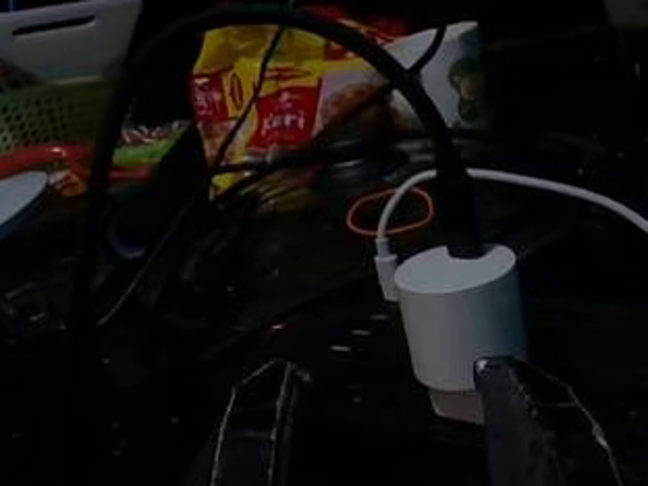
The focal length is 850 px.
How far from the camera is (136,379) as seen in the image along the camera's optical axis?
382 mm

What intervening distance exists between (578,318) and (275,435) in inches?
8.07

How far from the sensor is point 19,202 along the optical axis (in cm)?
70.8

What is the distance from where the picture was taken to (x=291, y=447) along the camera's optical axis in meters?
0.086

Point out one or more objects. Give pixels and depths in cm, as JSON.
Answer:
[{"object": "white charger", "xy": [460, 322], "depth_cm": 21.7}]

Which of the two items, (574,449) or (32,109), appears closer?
(574,449)

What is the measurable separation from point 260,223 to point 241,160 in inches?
5.33

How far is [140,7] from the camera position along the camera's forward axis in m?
0.839

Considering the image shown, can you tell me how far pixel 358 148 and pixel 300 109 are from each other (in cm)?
15.3

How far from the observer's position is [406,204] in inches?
17.11

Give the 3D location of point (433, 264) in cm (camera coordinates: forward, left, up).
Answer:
(23.0, -3.0, -0.6)

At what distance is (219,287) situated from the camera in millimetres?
439

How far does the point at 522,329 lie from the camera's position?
8.89 inches

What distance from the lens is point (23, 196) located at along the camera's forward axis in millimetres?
716

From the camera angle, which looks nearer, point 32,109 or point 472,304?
point 472,304

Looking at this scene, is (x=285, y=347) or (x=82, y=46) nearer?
(x=285, y=347)

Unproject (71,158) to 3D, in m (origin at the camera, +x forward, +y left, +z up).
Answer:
(0.809, 0.239, 0.080)

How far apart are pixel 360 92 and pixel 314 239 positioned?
20.5 cm
